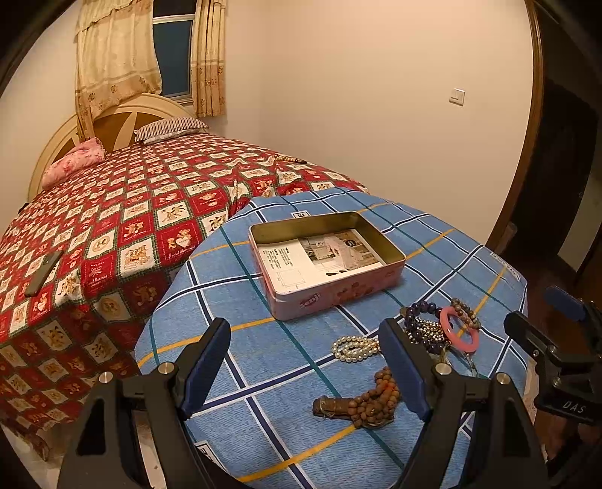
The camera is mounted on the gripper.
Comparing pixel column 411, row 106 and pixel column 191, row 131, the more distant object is pixel column 191, row 131.
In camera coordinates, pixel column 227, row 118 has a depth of 2.02 m.
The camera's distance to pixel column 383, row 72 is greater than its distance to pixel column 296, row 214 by 0.60 m.
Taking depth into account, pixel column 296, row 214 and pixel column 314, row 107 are 1.62 m apart.
